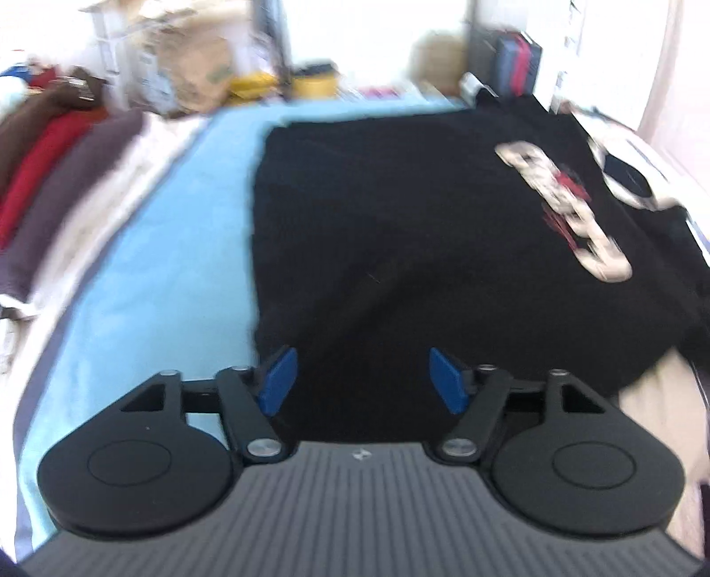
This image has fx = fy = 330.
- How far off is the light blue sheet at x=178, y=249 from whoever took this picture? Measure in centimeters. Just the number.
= 31
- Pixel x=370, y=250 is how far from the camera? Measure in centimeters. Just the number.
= 28
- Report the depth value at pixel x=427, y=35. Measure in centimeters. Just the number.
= 146
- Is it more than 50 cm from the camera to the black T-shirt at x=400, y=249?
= no
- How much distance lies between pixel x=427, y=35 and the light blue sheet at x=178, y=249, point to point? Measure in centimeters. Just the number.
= 184
